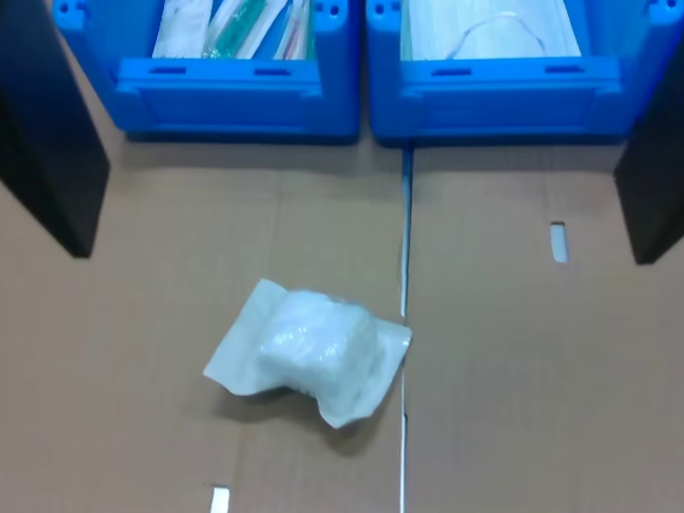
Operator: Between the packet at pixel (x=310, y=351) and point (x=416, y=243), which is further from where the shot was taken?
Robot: point (x=416, y=243)
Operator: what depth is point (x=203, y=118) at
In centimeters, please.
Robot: 44.4
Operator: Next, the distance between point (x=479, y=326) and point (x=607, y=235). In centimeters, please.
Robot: 9.3
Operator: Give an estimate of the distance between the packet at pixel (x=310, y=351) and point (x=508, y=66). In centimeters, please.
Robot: 19.1
